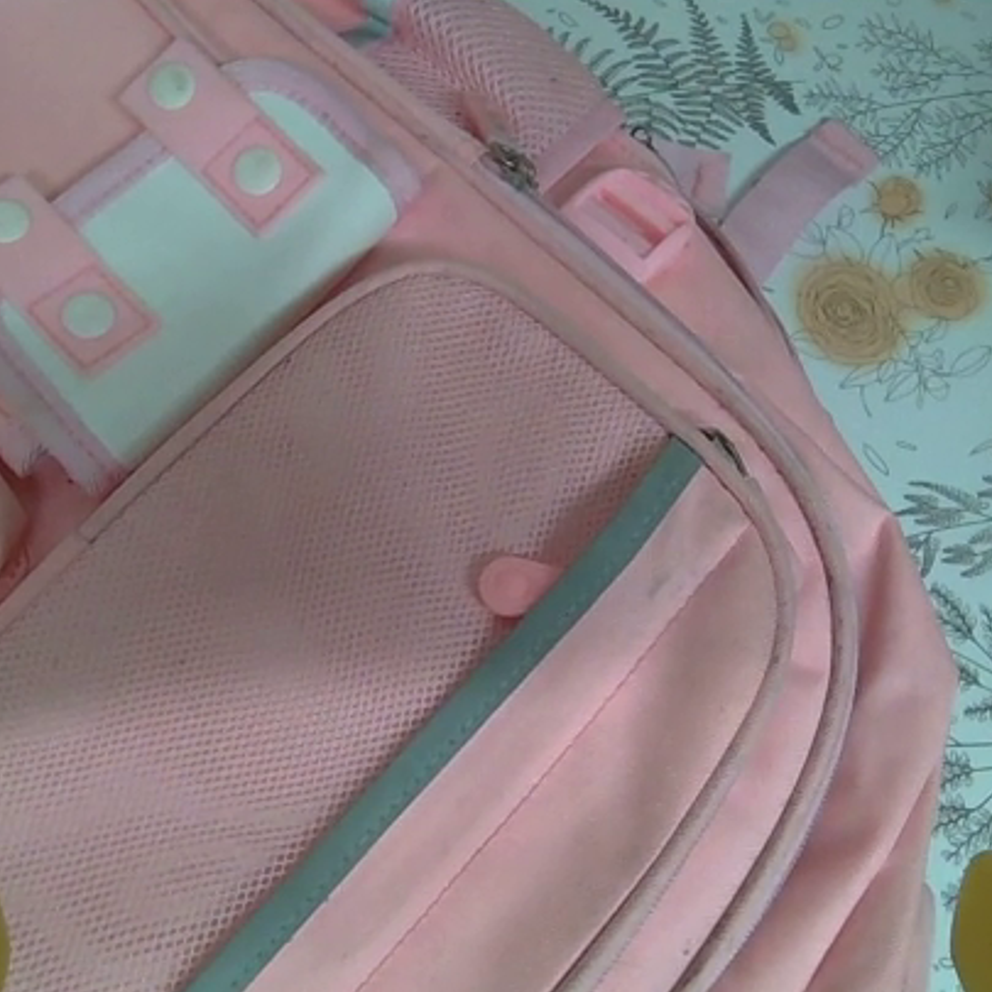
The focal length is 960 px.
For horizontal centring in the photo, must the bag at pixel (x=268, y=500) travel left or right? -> right
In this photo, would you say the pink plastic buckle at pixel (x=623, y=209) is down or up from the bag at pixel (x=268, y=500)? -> up
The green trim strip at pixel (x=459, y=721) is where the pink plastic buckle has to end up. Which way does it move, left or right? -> left
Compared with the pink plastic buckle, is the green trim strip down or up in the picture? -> down
